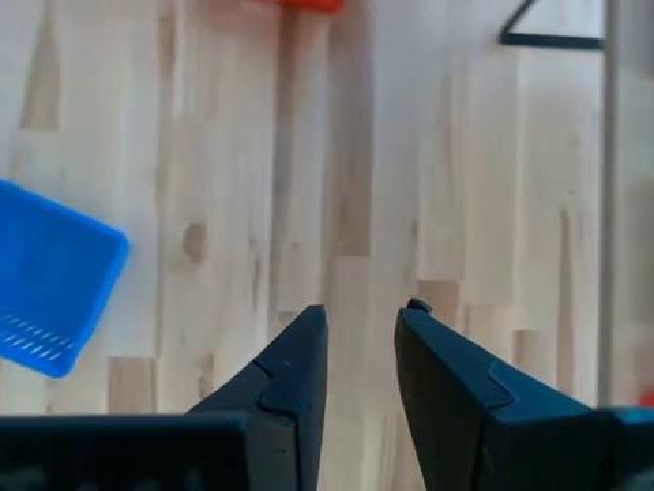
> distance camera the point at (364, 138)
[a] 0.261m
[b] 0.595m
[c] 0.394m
[c]
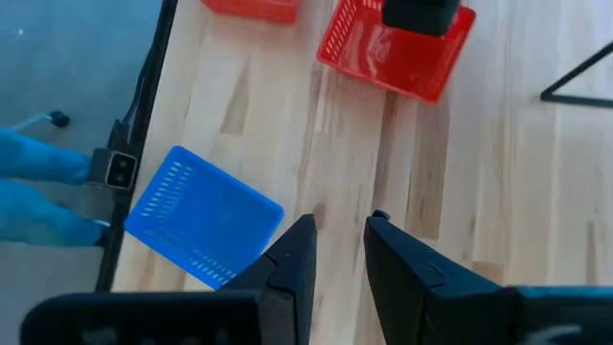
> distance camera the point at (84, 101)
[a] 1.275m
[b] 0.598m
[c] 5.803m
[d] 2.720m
[a]
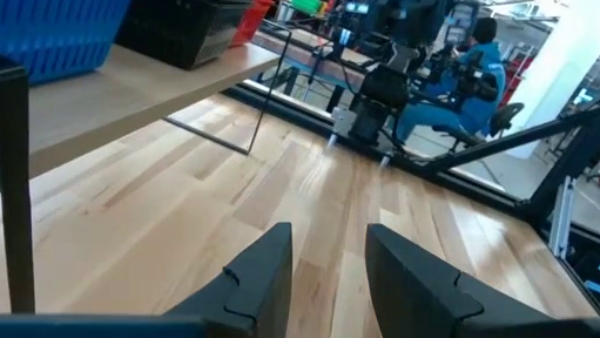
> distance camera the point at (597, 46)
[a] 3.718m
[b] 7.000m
[a]
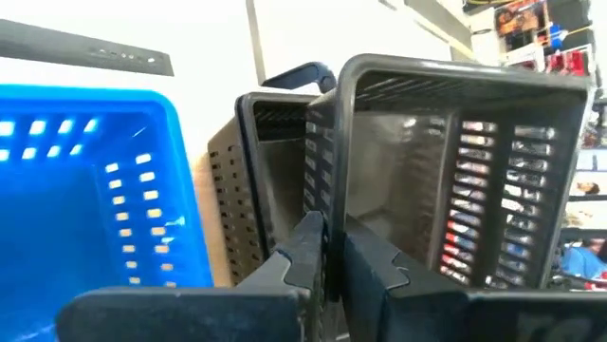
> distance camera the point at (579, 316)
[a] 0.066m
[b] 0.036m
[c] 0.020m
[b]
